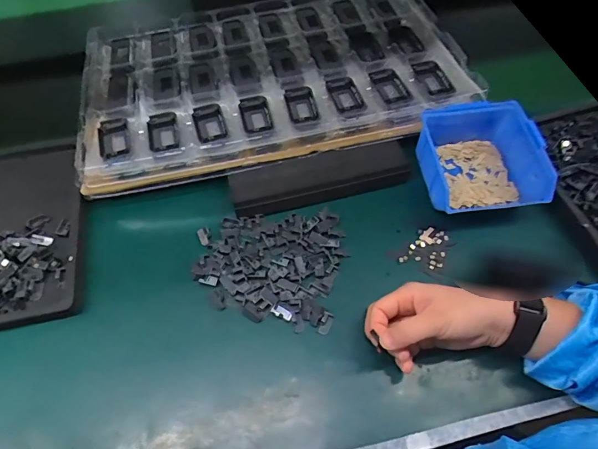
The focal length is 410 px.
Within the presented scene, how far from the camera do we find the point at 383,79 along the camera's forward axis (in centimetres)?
55.3

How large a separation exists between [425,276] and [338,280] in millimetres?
98

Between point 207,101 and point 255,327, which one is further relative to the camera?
point 207,101

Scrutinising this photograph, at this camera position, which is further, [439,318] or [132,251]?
[132,251]

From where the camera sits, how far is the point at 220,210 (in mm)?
501

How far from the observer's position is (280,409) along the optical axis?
400 millimetres

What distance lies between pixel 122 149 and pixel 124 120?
0.158 feet

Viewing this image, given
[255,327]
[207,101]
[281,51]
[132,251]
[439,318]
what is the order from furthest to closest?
[281,51] > [207,101] > [132,251] > [255,327] > [439,318]

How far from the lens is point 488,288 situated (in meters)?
0.443

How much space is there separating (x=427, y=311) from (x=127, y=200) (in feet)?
1.221

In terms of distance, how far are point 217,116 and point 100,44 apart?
25.7 centimetres

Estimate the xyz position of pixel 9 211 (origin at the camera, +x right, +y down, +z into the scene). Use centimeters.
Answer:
(-36.2, -1.6, 51.4)

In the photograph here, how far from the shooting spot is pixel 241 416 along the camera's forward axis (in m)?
0.398

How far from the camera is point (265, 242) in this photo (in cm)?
47.7

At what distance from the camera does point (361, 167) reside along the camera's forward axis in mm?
505

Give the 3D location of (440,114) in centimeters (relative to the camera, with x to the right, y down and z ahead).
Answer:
(17.0, -13.2, 49.3)

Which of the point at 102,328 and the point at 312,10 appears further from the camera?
the point at 312,10

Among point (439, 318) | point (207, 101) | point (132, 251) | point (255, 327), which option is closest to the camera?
point (439, 318)

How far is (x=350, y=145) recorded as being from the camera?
521mm

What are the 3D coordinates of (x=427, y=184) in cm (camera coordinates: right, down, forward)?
(15.7, -4.9, 50.4)

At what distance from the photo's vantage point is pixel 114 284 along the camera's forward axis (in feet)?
1.536

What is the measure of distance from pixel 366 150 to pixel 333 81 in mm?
106

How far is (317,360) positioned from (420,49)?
430mm
